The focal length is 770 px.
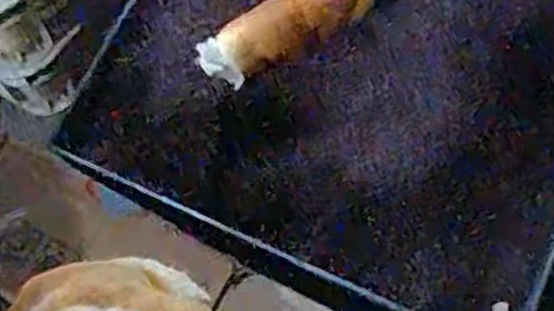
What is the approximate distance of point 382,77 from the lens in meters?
0.71

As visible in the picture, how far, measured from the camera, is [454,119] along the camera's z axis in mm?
722

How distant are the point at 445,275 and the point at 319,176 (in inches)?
5.66

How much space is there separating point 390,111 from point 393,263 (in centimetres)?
14.1

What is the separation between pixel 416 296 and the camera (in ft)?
2.21

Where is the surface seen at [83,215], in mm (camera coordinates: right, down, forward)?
(-171, 53, 683)

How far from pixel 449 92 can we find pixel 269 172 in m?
0.19

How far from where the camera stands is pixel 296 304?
662 millimetres

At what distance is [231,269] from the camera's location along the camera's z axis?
2.198 ft

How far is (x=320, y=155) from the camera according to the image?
2.324 feet

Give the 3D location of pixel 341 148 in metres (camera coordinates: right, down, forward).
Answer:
(0.060, -0.006, 0.711)

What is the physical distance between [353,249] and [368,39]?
19.3cm

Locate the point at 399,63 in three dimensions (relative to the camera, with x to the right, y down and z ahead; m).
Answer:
(0.115, -0.086, 0.716)

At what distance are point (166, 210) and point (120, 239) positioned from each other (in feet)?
0.15

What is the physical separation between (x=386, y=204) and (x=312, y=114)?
10.8 cm

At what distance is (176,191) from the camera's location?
0.69 meters

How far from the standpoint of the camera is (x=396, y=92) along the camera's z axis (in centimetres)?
71.7

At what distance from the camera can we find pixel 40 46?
3.062 feet
